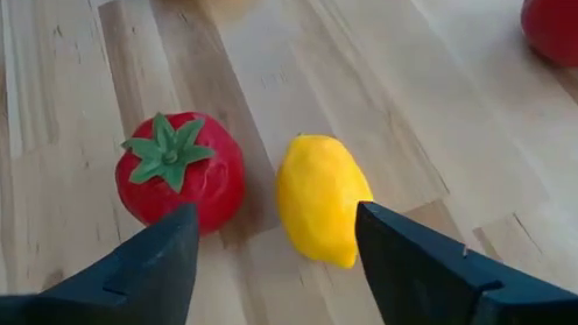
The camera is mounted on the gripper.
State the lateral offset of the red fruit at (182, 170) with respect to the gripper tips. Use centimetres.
That's 4.2 centimetres left.
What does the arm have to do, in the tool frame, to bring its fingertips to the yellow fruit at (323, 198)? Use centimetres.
The hand-frame displacement from the fingertips to the yellow fruit at (323, 198) is 2.4 centimetres right, 2.7 centimetres down and 6.3 centimetres forward.
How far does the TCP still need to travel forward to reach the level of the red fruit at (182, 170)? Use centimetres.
The red fruit at (182, 170) is 6.5 centimetres ahead.
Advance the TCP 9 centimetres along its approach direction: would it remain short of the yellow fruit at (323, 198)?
No
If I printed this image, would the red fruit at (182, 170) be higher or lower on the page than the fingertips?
The red fruit at (182, 170) is higher in the image.
